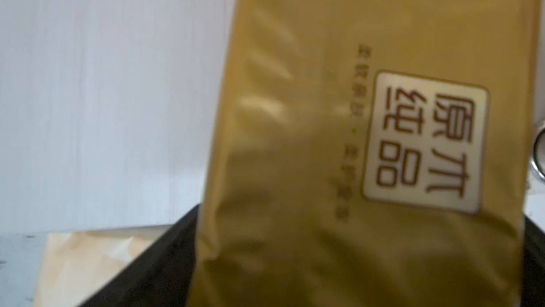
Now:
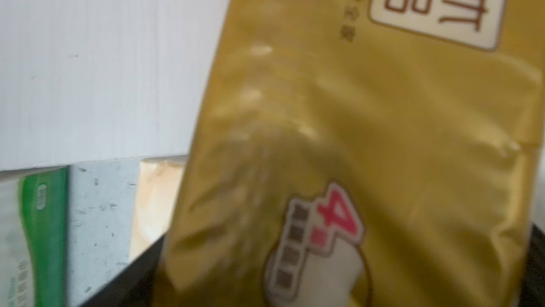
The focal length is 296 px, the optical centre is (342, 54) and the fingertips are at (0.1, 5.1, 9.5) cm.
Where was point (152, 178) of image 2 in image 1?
[63, 251]
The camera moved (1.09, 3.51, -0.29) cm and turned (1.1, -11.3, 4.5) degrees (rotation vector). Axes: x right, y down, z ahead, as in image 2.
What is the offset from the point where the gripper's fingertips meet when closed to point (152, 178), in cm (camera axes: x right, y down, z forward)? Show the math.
Match in image 1: (63, 251)
Lens distortion: small
Corrected for the turn = (63, 251) rotated by (-1.1, 11.3, -4.5) degrees = (168, 248)
Shift in y = 248 − 178 = 70 px
Pixels from centre = 248 − 54 = 194 px
Depth = (focal length × move down − pixels from centre × move ahead) ÷ shift = (296 × 3.51 − 194 × (-0.29)) ÷ 70 = (1038.96 − (-56.26)) ÷ 70 = 1095.22 ÷ 70 = 15.6 cm
Right of the camera ≈ -10.1 cm
Down from the camera ≈ 6.2 cm
Offset = (right, down, depth) − fingertips = (-10.1, 6.2, 15.6) − (0.1, 5.1, 9.5) = (-10.2, 1.1, 6.1) cm
Between the fingers? no
